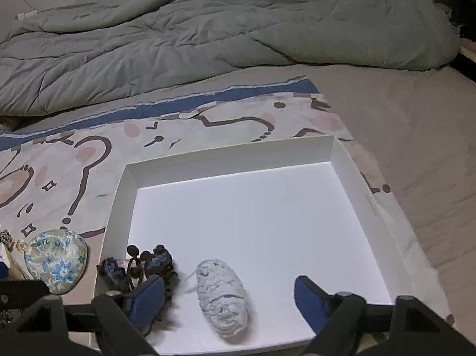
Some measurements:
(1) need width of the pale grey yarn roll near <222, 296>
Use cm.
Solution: 4.6 centimetres
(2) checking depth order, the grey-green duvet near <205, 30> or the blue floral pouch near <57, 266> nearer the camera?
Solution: The blue floral pouch
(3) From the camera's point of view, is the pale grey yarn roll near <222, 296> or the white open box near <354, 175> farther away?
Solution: The white open box
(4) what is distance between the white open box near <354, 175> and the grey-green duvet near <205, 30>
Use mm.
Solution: 588 millimetres
